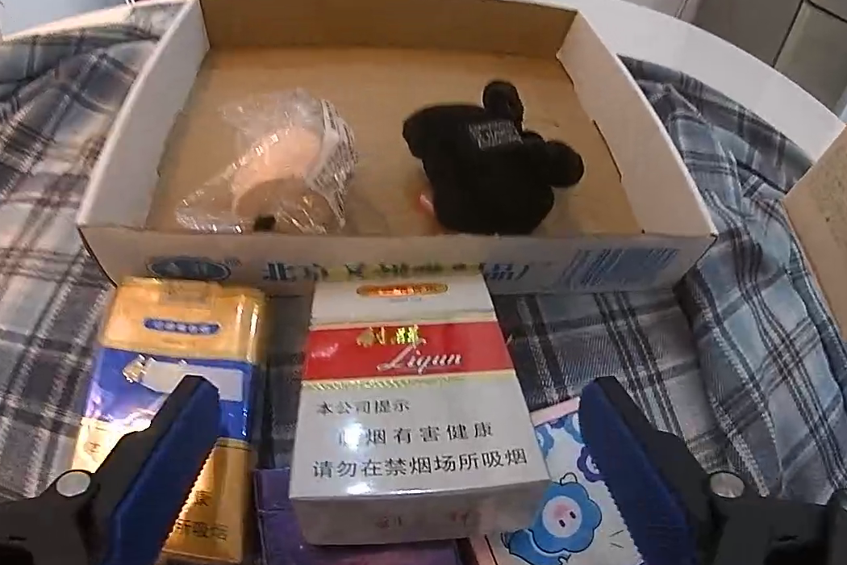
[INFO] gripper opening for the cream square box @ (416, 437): 55 millimeters
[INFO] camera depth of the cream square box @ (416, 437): 105 millimeters
